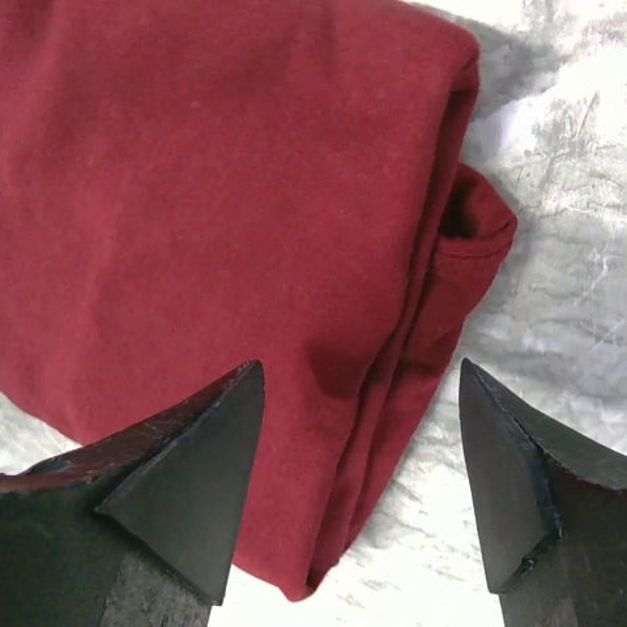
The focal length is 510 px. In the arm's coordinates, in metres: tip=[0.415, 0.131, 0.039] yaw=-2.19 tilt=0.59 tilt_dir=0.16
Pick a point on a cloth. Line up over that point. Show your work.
Cloth: at (203, 186)
Where the gripper would land: (364, 368)
Gap right in the picture ≈ -0.053 m
Gap up in the picture ≈ 0.049 m
Picture right, in the arm's axes = (cos(yaw), sin(yaw)) = (cos(-2.19), sin(-2.19)) = (-0.580, -0.814)
Picture up, in the arm's axes = (-sin(yaw), cos(yaw)) = (0.814, -0.580)
Move = gap right × picture right + gap up × picture up = -0.053 × (-0.580, -0.814) + 0.049 × (0.814, -0.580) = (0.071, 0.015) m
New position = tip + move = (0.415, 0.131) + (0.071, 0.015) = (0.486, 0.146) m
Distance to move = √(0.071² + 0.015²) = 0.073 m
Lined up before moving (within 0.02 m)? 0.073 ≥ 0.02, so no
